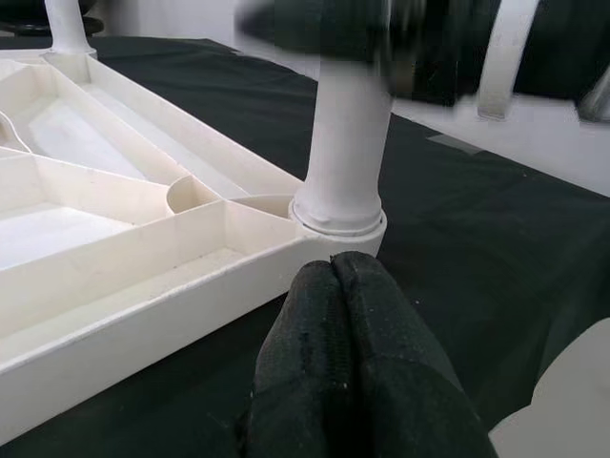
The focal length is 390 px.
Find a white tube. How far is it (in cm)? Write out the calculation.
Position in the image: (337, 202)
Edges: (312, 145), (382, 155)
Size in pixels = sqrt((382 - 312)^2 + (155 - 145)^2) = 71 px
Actual size: about 3.8 cm
Depth = focal length * actual size / size in pixels = 390 * 3.8 / 71 = 20.9 cm
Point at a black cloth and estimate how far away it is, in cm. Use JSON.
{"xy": [497, 247], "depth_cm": 28.8}
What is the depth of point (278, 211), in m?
0.257
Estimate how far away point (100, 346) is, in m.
0.148
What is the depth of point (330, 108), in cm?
19.0
